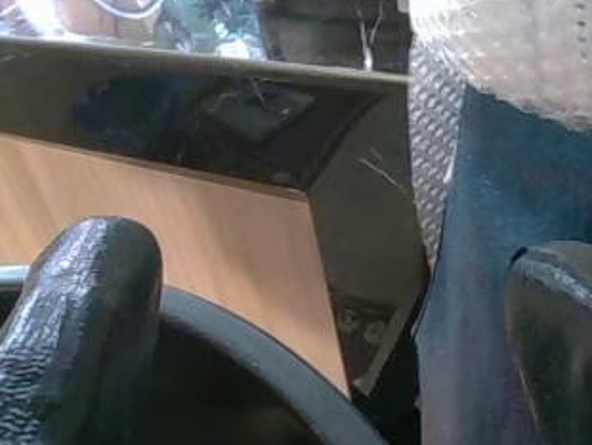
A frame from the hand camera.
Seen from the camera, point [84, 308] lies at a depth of 7.3 cm.
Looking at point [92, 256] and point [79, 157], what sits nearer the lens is point [92, 256].
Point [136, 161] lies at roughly 58.2 cm from the camera.
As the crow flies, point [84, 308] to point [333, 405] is 9.1 cm.
